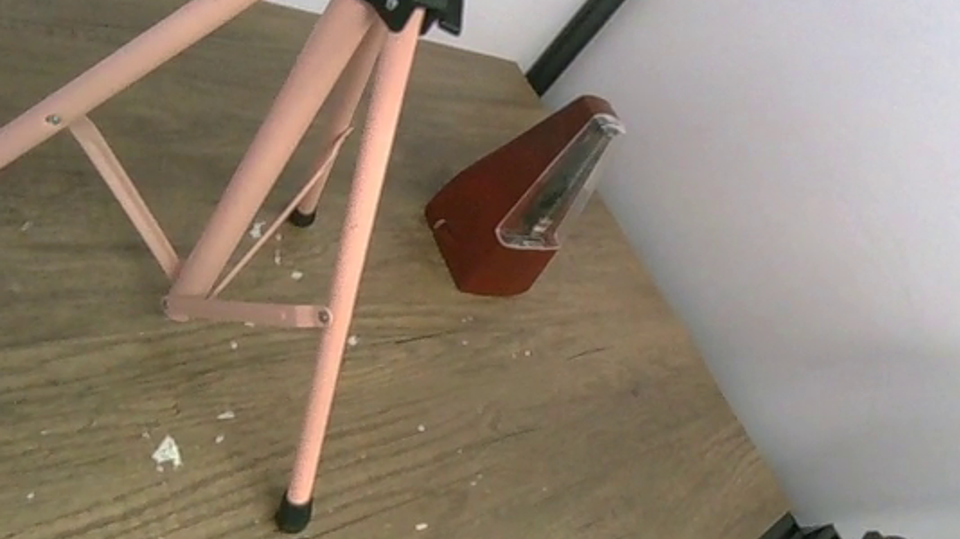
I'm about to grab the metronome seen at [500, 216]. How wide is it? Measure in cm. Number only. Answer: 10.5
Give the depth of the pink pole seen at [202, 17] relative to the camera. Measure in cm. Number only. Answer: 28.8
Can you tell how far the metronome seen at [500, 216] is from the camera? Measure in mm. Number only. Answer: 619
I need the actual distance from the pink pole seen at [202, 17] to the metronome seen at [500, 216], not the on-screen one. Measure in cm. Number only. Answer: 34.4
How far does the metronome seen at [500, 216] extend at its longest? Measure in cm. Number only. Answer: 16.7
